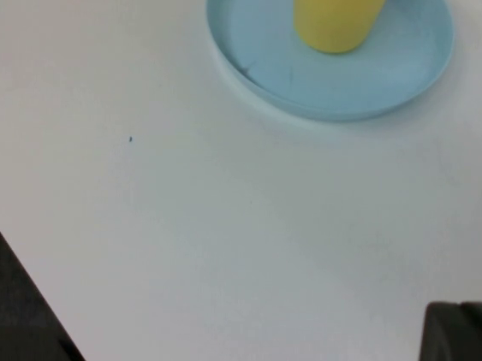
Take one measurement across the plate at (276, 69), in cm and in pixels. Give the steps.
Real size ≈ 16.4 cm
Edge pixels: (222, 53), (450, 53)
Apparent size = 450 − 222 = 228 px
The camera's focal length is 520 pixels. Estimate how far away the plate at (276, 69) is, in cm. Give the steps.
Depth = focal length × real size ÷ apparent size = 520 × 16.4 ÷ 228 = 37.4 cm
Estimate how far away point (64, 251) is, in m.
0.306
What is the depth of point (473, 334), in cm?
9.6
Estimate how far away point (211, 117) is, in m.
0.352
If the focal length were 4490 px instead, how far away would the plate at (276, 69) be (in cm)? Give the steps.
Depth = focal length × real size ÷ apparent size = 4490 × 16.4 ÷ 228 = 323.0 cm
